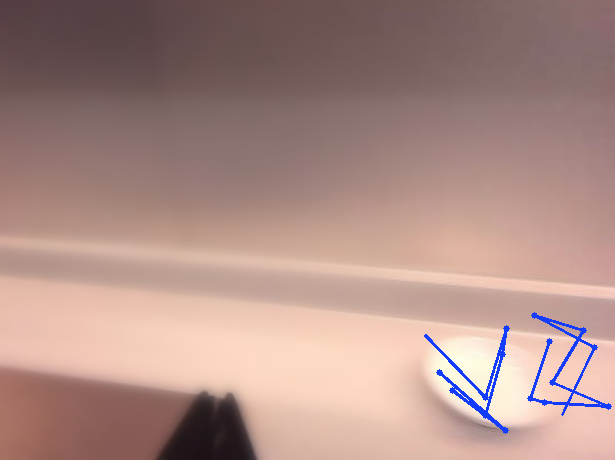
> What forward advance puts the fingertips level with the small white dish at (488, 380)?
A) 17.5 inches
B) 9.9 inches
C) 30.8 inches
B
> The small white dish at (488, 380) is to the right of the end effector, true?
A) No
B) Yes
B
